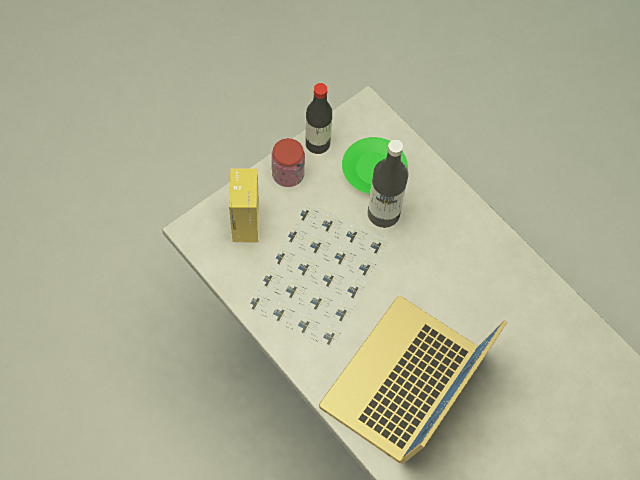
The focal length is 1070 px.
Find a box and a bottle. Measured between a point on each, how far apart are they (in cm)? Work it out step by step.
Box: pixel (244, 205), depth: about 227.7 cm
Bottle: pixel (388, 188), depth: about 229.0 cm
Gap in the image plane: about 30.9 cm
Depth gap = 229.0 - 227.7 = 1.3 cm
Distance = sqrt(gap in the image plane^2 + depth gap^2) = sqrt(30.9^2 + 1.3^2) = 30.9 cm
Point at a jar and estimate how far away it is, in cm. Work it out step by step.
Location: (288, 162)
Edges: (288, 138), (288, 186)
Size in pixels = 186 - 138 = 48 px
Real size: about 11.5 cm
Distance from the camera = focal length * real size / size in pixels = 1070 * 11.5 / 48 = 256.4 cm
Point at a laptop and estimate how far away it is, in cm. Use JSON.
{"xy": [404, 379], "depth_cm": 228.6}
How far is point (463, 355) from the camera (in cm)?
231.4
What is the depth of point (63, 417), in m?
2.98
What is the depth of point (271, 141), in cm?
338.7
